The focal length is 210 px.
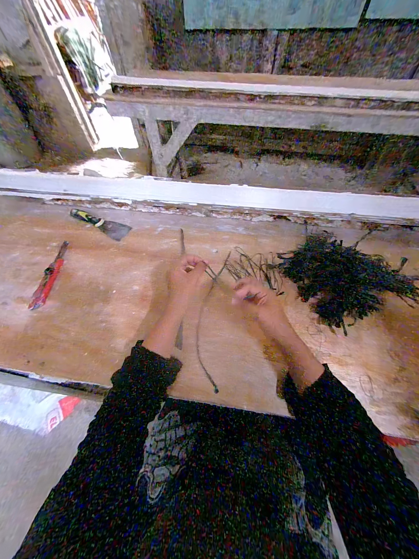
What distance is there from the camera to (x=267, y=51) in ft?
5.19

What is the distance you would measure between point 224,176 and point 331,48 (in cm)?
113.6

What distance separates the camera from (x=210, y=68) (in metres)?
1.73

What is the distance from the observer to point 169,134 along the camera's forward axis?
124.9 centimetres

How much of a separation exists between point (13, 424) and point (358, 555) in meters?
1.37

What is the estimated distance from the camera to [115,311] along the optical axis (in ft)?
1.49

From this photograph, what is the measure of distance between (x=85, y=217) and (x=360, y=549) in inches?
32.47

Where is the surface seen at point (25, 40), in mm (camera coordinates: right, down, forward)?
(-1467, -1904, 1675)

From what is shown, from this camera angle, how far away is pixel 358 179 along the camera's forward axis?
170.2cm

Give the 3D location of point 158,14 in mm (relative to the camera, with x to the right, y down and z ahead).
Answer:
(-355, -1854, 1471)

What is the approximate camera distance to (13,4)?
1500 mm

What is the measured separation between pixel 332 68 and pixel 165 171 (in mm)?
1438

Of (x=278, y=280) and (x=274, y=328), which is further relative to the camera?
(x=278, y=280)

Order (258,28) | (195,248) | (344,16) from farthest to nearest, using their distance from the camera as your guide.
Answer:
(258,28) > (344,16) > (195,248)

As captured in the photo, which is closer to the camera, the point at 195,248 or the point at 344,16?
the point at 195,248

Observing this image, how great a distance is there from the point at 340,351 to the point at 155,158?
149.3 centimetres

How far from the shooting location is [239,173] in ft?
6.87

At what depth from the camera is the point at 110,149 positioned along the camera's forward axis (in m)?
2.34

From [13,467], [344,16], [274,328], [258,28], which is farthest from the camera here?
[258,28]

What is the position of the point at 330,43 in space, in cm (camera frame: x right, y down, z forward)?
(83.9, -164.0, 146.2)

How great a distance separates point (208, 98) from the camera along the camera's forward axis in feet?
3.60

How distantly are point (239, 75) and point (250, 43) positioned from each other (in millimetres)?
184

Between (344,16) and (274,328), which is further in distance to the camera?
(344,16)
